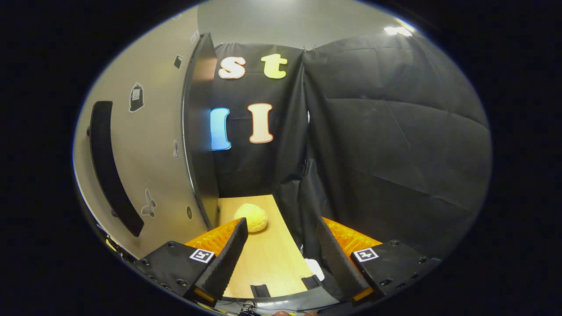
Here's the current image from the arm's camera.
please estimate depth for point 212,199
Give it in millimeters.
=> 534 millimeters.
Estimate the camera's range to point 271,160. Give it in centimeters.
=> 101.7 centimeters.
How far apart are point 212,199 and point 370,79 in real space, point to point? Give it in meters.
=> 0.978 meters.
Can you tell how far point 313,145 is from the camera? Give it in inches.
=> 36.3 inches.
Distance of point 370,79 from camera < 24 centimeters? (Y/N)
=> N.
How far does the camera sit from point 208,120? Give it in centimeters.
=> 54.3 centimeters.
